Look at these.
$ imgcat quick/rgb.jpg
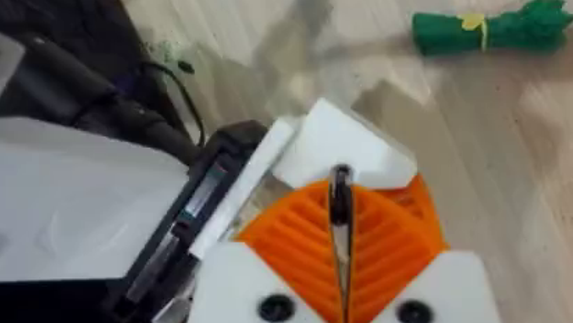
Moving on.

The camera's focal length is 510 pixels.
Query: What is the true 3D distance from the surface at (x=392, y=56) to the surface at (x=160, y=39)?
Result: 0.187 m
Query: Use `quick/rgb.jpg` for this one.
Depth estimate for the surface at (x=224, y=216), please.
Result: 0.218 m
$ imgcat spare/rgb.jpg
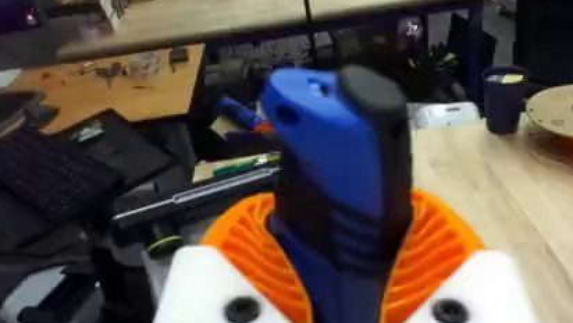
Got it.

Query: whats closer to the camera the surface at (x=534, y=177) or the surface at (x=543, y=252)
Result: the surface at (x=543, y=252)
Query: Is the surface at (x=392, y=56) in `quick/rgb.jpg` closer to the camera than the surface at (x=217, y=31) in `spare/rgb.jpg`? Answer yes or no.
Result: yes
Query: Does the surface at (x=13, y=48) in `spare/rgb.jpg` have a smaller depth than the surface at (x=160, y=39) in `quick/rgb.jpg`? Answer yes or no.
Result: no
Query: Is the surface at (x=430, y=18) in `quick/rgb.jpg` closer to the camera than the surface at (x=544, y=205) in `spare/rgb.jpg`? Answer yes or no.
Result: yes
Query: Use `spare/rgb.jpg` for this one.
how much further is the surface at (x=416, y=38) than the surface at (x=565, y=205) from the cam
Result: 1.060 m
